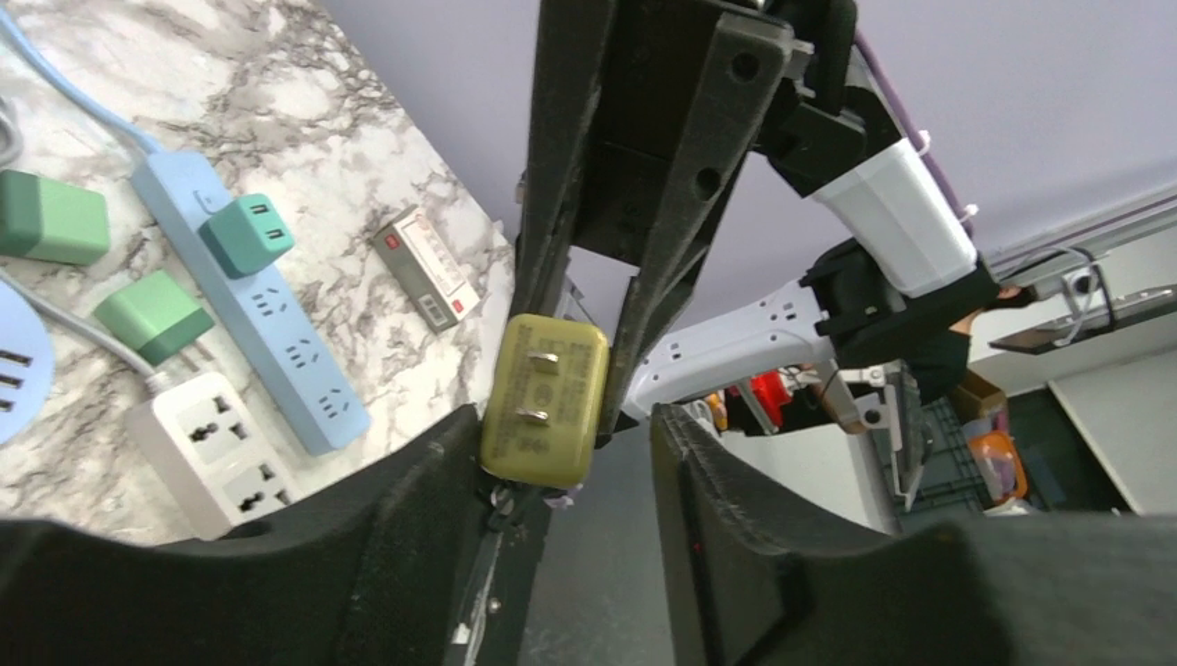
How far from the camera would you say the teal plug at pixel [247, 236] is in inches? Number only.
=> 15.0
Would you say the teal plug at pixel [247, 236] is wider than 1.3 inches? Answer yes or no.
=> Yes
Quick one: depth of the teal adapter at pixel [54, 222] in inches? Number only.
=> 12.8
